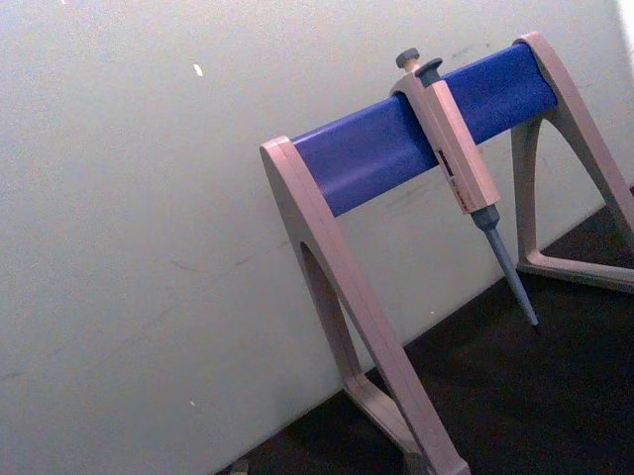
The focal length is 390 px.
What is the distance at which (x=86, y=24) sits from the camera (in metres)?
0.334

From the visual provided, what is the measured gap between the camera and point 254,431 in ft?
1.327

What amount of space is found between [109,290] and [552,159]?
1.712 ft

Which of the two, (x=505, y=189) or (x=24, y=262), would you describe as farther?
(x=505, y=189)

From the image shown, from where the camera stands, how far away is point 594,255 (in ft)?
1.343

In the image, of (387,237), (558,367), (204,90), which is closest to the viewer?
(558,367)

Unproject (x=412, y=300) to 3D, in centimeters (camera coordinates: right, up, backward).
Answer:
(10.6, -7.8, -44.0)

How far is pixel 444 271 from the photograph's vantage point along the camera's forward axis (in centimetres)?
45.0

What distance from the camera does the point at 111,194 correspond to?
0.345m

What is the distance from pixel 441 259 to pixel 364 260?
9.6 centimetres

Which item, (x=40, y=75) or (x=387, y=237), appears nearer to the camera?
(x=40, y=75)

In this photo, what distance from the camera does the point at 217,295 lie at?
38.1cm

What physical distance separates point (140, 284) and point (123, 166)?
10.8cm

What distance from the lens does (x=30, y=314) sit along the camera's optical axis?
33.4 centimetres

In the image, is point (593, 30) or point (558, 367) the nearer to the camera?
point (558, 367)

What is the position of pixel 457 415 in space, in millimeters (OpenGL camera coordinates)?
(107, -142, -300)

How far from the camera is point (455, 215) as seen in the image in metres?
0.451

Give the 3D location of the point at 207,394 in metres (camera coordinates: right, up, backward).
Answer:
(-0.111, -0.163, -0.388)

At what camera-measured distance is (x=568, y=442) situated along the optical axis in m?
0.241

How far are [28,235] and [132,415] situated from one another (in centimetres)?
19.0

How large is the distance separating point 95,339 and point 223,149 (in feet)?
0.687

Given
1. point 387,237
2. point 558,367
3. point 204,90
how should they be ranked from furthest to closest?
point 387,237 → point 204,90 → point 558,367

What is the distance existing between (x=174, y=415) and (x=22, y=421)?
4.98 inches
